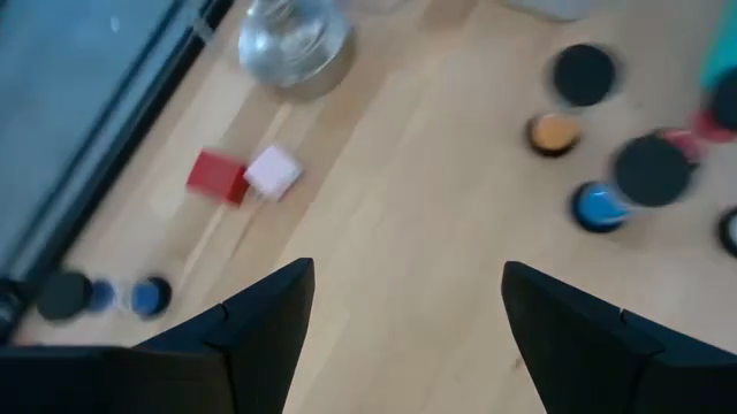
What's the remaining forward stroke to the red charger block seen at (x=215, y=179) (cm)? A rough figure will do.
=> 28
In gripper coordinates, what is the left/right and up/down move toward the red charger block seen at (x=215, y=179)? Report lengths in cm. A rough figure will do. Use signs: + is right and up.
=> [-17, -5]
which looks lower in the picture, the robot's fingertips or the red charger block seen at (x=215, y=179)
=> the robot's fingertips
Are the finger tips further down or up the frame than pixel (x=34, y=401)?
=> up
